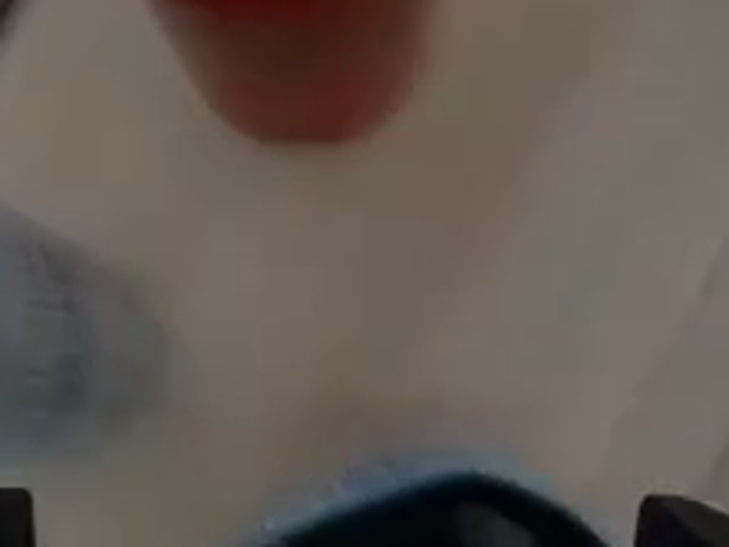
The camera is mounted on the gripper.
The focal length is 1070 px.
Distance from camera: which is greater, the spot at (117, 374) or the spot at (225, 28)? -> The spot at (117, 374)
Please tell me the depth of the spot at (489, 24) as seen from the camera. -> 28.8 cm
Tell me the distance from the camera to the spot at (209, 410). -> 27.7 cm
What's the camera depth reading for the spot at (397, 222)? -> 28.2 cm
